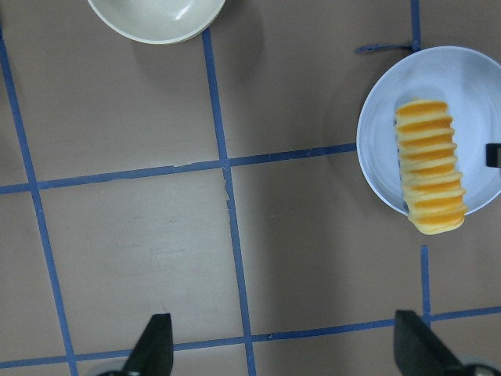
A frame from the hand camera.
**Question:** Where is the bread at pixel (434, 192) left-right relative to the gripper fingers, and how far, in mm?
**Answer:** right by 191

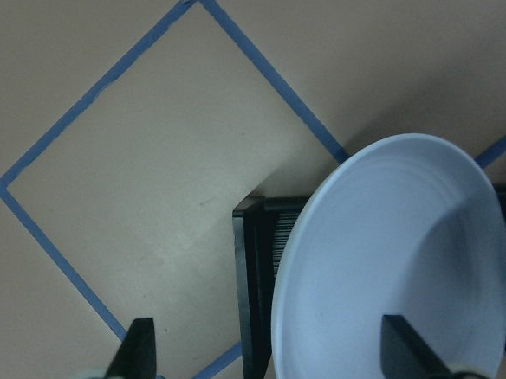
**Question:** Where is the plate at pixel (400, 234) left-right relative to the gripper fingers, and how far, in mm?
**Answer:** right by 89

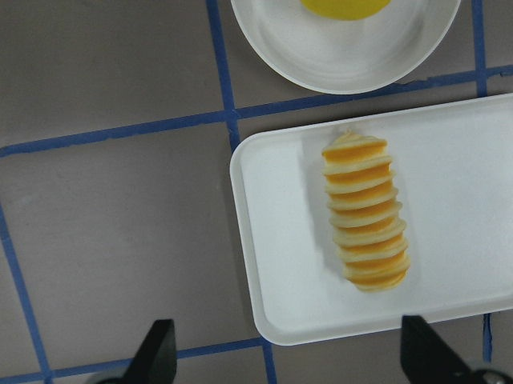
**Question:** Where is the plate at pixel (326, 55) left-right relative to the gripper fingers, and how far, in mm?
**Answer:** right by 49

